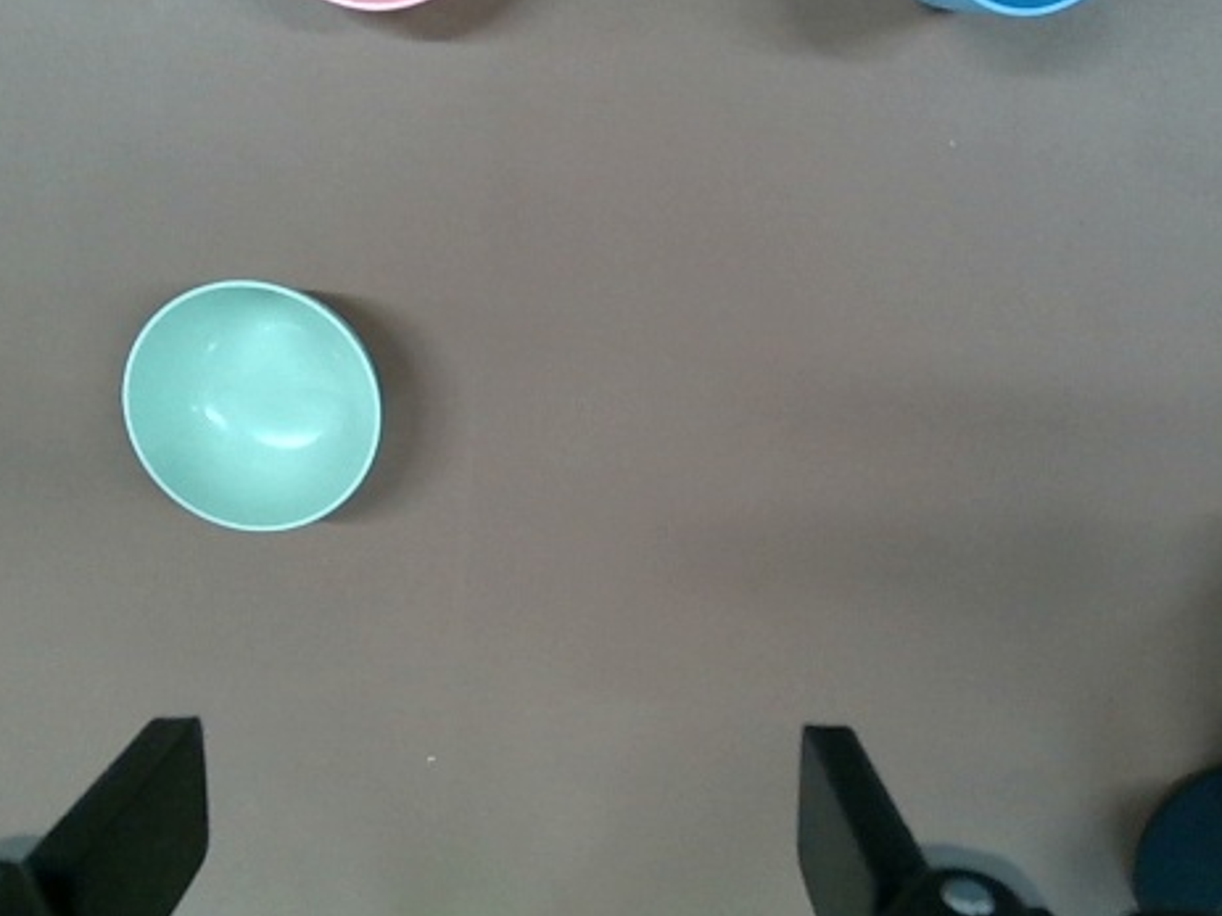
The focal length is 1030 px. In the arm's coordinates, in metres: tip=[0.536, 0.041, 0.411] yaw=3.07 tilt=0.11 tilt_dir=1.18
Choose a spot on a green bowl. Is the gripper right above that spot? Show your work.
Green bowl: pixel (246, 386)
Spot straight below the gripper: (576, 324)
Offset right in the picture ≈ -0.186 m
Offset up in the picture ≈ -0.032 m
Picture right, in the arm's axes = (cos(yaw), sin(yaw)) = (cos(3.07), sin(3.07)) = (-0.997, 0.072)
Picture up, in the arm's axes = (-sin(yaw), cos(yaw)) = (-0.072, -0.997)
Move = offset right × picture right + offset up × picture up = -0.186 × (-0.997, 0.072) + (-0.032) × (-0.072, -0.997) = (0.188, 0.019) m
New position = tip + move = (0.536, 0.041) + (0.188, 0.019) = (0.724, 0.060) m
Length of the move = √(0.188² + 0.019²) = 0.189 m
Lined up (within 0.02 m)? 0.189 ≥ 0.02, so no
